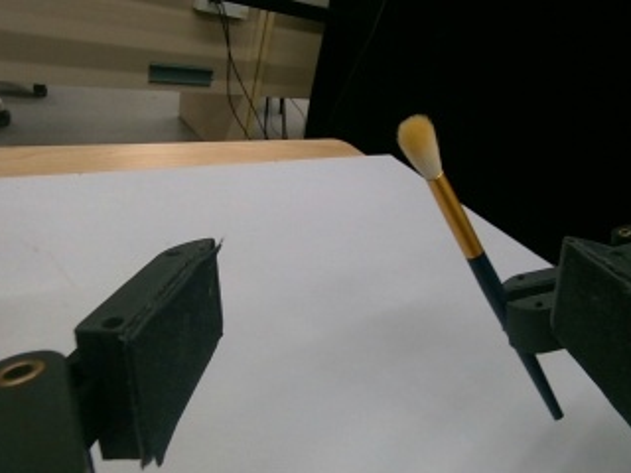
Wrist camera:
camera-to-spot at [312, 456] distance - 0.22 metres
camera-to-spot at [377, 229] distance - 0.42 metres
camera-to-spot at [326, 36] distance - 1.35 metres
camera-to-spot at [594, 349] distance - 0.08 metres
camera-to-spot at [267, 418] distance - 0.23 metres
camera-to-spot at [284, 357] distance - 0.26 metres
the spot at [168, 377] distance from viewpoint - 0.08 metres
